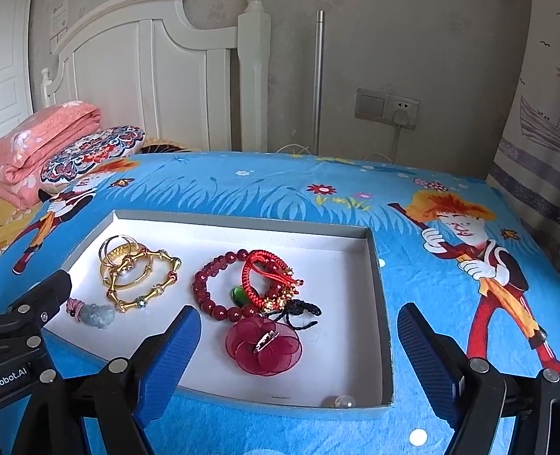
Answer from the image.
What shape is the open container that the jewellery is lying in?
Rectangular and shallow
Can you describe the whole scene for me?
A shallow white box holding gold bangles, red bracelets and a sheer red flower sits on a blue bedspread printed with cartoon figures. Dark gripper fingers with blue pads come in from both sides at the bottom. Behind the bed are a white headboard, folded pink bedding and a grey wall with an outlet.
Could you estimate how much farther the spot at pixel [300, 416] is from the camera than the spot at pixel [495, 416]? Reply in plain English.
The spot at pixel [300, 416] sits 96 mm further back.
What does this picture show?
Black robot grippers with blue pads reach toward a shallow white box of bracelets and other small accessories on a bed with a bright blue cartoon-print cover.
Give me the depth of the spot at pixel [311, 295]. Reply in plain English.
226 mm, roughly.
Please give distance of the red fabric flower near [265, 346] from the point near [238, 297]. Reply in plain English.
Around 59 mm.
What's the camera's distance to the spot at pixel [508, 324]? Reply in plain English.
About 183 mm.
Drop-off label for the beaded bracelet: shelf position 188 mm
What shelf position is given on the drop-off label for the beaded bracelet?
The label gives a shelf position of 188 mm.
